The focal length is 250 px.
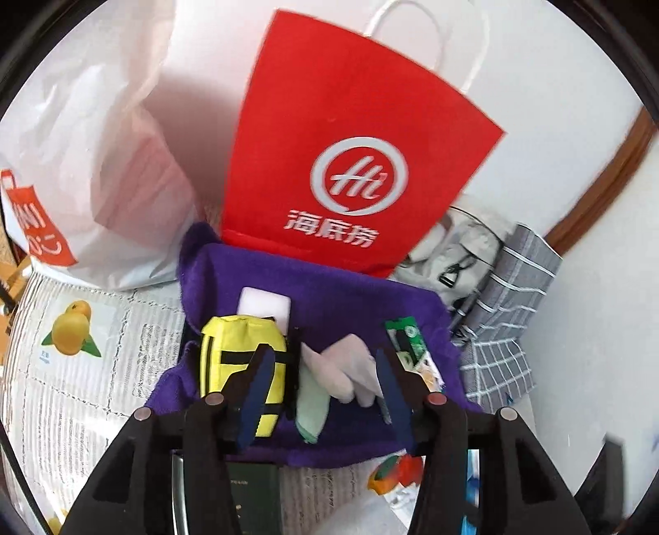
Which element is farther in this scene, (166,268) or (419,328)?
(419,328)

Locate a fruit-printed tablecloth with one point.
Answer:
(82,371)

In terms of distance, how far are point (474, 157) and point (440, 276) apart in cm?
19.0

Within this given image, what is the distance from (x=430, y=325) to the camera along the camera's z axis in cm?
33.8

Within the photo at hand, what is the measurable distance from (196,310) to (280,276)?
10.4 centimetres

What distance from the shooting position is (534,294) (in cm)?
36.7

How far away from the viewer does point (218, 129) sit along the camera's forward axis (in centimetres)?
24.5

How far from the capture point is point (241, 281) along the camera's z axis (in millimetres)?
267

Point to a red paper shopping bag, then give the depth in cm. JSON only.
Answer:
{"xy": [350, 136], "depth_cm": 17.5}

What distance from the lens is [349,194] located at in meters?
0.222

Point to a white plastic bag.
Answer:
(103, 165)

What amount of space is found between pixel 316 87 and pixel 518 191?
44.4cm

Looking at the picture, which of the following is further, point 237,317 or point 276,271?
point 276,271

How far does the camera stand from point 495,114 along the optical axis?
0.790ft

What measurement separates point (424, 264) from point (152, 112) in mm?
427

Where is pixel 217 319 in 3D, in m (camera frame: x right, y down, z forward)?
(-0.082, 0.026, 0.179)

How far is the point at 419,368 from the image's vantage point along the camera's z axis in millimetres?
283

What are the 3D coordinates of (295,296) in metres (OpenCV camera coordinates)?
(-0.035, 0.012, 0.293)

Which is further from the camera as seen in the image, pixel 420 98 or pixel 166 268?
pixel 166 268

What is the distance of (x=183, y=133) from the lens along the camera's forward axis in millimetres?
237
